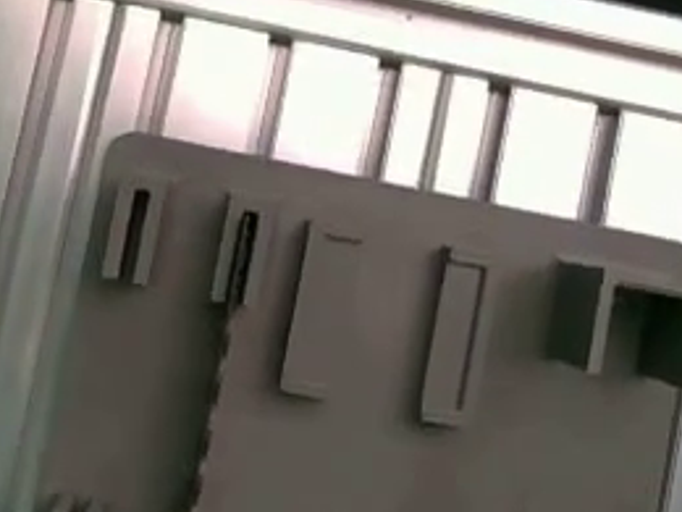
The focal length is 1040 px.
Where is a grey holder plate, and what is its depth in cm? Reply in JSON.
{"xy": [447, 376], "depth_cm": 34.6}
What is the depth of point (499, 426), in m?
0.353
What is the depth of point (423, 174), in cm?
36.7
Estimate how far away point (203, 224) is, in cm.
35.7
